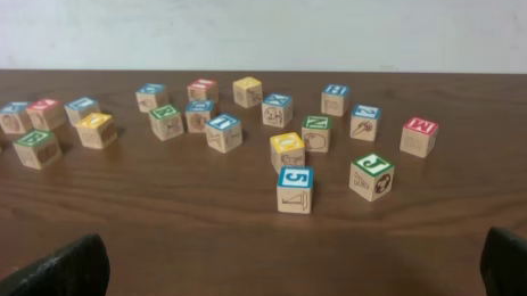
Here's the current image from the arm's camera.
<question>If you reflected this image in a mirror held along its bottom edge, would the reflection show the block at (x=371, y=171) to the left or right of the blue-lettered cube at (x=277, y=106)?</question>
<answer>Right</answer>
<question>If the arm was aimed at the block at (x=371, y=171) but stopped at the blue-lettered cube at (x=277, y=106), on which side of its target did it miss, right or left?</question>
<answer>Left</answer>
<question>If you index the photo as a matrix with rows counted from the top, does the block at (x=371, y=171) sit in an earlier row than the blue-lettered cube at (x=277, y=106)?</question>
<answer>No</answer>
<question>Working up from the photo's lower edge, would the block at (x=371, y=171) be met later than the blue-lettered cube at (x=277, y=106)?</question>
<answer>No</answer>
